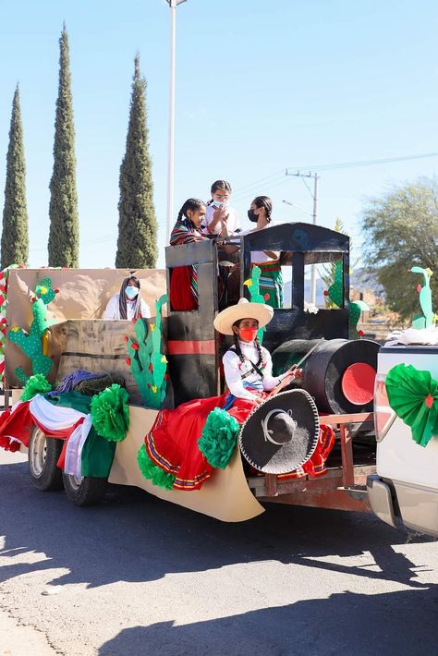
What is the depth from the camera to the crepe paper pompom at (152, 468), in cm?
607.4
